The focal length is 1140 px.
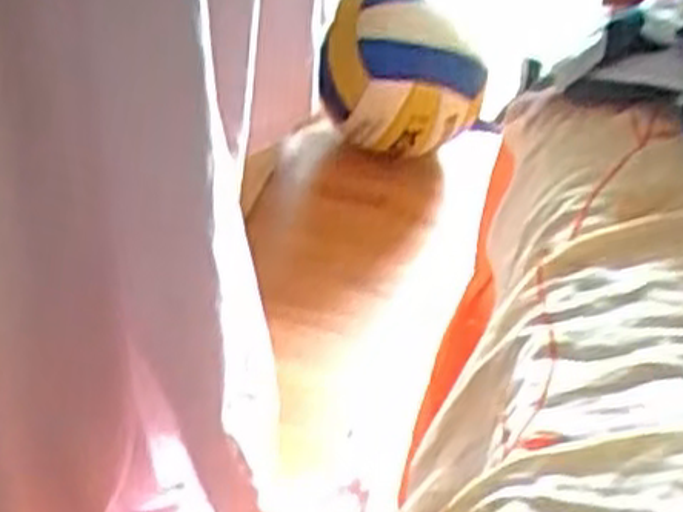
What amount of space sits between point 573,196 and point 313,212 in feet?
1.904

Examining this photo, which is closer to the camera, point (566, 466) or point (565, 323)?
point (566, 466)

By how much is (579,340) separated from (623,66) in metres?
0.212

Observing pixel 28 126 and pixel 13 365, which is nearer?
pixel 28 126

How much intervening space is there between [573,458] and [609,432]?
2.2cm

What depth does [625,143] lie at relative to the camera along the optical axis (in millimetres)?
662

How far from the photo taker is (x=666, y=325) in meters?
0.547

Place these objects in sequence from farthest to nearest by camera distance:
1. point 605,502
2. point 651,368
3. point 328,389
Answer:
1. point 328,389
2. point 651,368
3. point 605,502

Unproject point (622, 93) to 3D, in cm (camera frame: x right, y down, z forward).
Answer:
(16.8, -9.8, 67.5)

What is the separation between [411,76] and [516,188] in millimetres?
481

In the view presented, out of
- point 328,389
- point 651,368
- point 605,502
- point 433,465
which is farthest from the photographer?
point 328,389

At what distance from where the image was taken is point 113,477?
653mm

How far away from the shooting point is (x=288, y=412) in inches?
39.00

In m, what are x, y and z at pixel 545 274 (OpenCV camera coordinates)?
(0.107, 0.010, 0.594)

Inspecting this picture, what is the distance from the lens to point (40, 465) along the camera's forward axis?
0.613 metres

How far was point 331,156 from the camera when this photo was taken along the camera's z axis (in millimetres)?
1270

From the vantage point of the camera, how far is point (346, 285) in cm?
116.9

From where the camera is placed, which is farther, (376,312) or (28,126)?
(376,312)

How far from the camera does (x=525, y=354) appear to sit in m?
0.550

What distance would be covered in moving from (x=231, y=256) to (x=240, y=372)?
0.227 feet

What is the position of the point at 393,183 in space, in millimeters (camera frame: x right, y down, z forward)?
(57, -80, 1257)

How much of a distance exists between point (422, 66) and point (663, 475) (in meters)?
0.729

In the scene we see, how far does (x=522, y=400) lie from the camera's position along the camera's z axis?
0.528 metres
